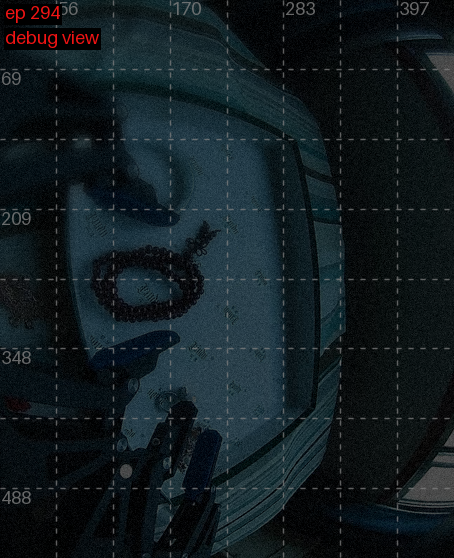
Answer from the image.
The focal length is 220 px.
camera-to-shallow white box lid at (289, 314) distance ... 236 mm
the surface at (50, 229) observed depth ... 96 mm
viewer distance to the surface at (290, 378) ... 243 mm
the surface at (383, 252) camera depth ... 483 mm
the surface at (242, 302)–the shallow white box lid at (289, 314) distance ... 75 mm
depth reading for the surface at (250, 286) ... 197 mm
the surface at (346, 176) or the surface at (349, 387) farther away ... the surface at (349, 387)
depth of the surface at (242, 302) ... 192 mm
